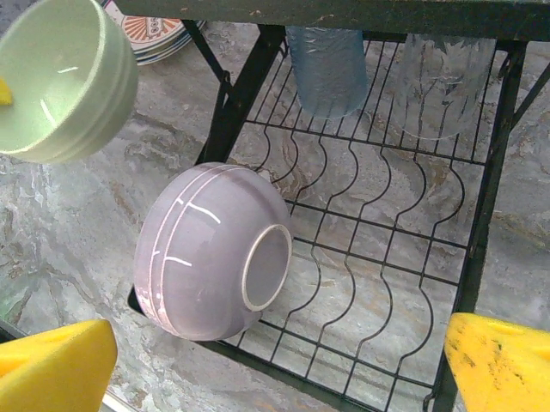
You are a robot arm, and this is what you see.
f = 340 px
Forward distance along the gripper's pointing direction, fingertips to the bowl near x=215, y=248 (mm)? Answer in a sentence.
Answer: The bowl near x=215, y=248 is 126 mm ahead.
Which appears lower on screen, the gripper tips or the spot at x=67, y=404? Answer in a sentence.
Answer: In the picture, the spot at x=67, y=404 appears lower than the gripper tips.
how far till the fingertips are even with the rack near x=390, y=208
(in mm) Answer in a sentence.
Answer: The rack is 258 mm ahead.
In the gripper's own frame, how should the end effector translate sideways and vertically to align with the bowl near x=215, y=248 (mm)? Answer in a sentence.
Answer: To center the bowl near x=215, y=248 on the tool axis, the gripper moves 42 mm to the left and 52 mm down.
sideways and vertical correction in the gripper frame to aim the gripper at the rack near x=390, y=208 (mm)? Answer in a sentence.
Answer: The in-plane displacement from the gripper axis to the rack near x=390, y=208 amounts to 124 mm to the right and 84 mm down.
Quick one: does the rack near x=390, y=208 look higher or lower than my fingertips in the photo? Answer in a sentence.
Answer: In the photo, the rack near x=390, y=208 appears higher than the fingertips.
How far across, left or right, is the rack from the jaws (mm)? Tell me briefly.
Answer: 124 mm to the right, approximately.
